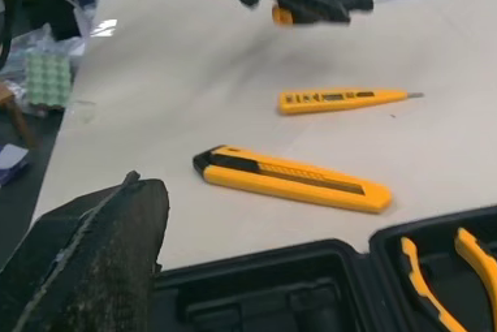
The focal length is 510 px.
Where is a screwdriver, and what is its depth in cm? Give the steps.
Pixel: (294, 102)
Opposite edges: (278, 102), (412, 98)
Apparent size = sqrt((412 - 278)**2 + (102 - 98)**2) = 134 px
Physical size ~ 10.9 cm
Distance = focal length * physical size / apparent size = 510 * 10.9 / 134 = 41.5 cm
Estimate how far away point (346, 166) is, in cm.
35.3
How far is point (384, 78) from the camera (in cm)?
44.1
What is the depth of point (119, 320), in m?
0.072
